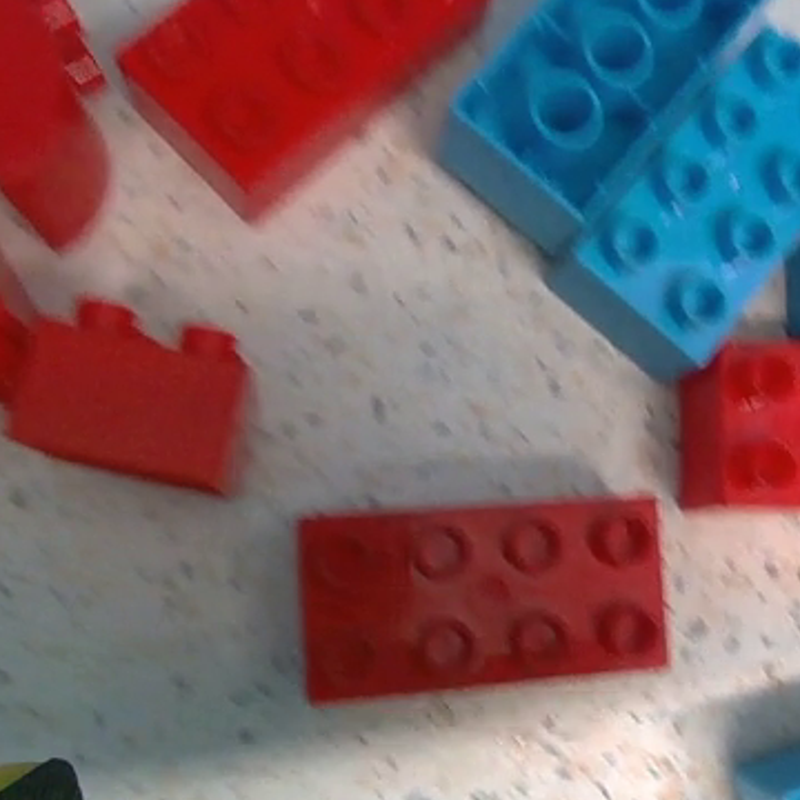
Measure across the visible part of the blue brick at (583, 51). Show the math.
Physical size ≈ 3.1 cm
Opposite edges: (533, 10), (670, 124)
Size in pixels = √((670 − 533)² + (124 − 10)²) = 178 px
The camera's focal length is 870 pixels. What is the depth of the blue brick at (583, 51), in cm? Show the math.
Depth = focal length × physical size / size in pixels = 870 × 3.1 / 178 = 15.2 cm
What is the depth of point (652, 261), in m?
0.15
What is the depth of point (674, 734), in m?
0.17
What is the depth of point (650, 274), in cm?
15.7
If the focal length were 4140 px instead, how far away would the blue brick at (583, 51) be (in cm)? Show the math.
Depth = focal length × physical size / size in pixels = 4140 × 3.1 / 178 = 72.1 cm
